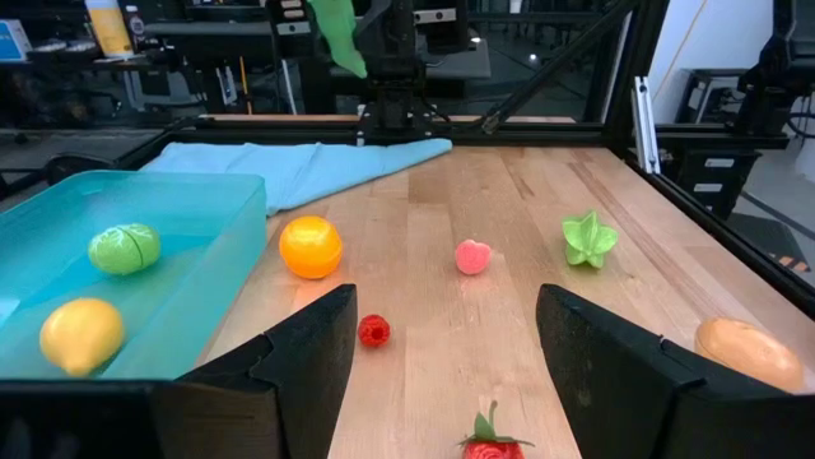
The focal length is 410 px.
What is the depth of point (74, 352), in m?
0.252
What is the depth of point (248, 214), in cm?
35.6
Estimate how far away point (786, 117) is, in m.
0.667
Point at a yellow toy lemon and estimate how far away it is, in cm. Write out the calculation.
Location: (83, 327)
Endpoints: (56, 309), (106, 358)
Size in pixels = √((106 - 56)² + (358 - 309)²) = 70 px
Physical size ≈ 4.5 cm
Depth = focal length × physical size / size in pixels = 410 × 4.5 / 70 = 26.4 cm
